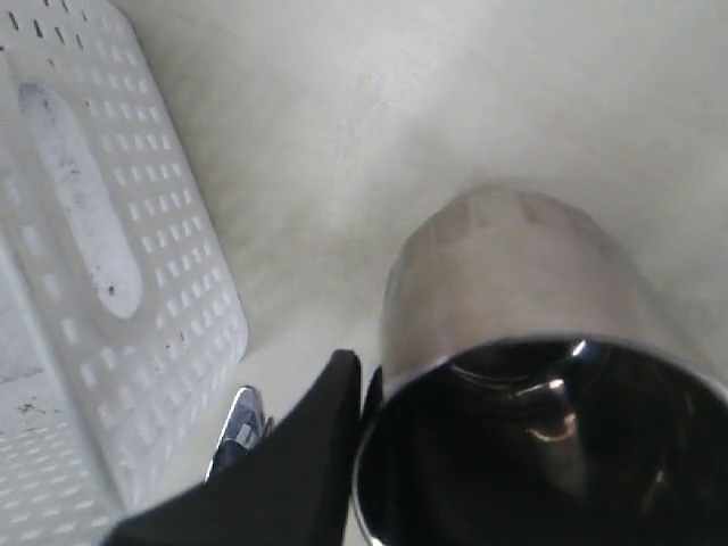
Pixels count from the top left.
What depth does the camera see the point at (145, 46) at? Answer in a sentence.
Along the camera's viewing axis, the point at (145, 46) is 16.9 centimetres out.
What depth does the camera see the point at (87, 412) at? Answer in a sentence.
Along the camera's viewing axis, the point at (87, 412) is 10.1 centimetres out.
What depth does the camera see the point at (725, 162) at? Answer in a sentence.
Along the camera's viewing axis, the point at (725, 162) is 15.1 centimetres out.
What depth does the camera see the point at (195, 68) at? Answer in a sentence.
Along the camera's viewing axis, the point at (195, 68) is 16.9 centimetres out.
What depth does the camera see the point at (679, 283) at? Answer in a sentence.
Along the camera's viewing axis, the point at (679, 283) is 15.9 centimetres out.
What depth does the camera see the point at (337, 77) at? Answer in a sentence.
Along the camera's viewing axis, the point at (337, 77) is 16.2 centimetres out.
